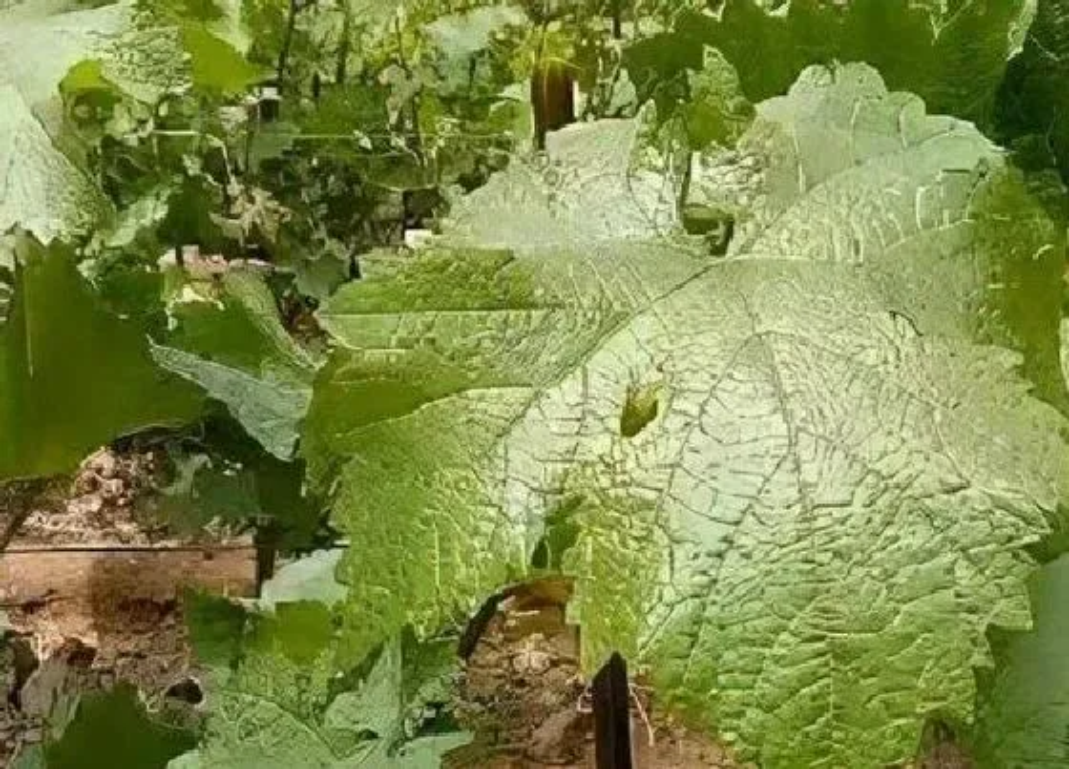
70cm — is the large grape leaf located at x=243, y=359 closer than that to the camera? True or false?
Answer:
false
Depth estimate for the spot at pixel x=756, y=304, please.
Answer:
85.4cm
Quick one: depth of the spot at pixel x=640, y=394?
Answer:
83.5cm
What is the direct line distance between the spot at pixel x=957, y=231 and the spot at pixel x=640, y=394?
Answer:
11.2cm
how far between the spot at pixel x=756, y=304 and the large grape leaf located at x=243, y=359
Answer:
29.8cm
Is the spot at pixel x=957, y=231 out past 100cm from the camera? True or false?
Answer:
false
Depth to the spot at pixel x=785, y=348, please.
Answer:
83.8cm
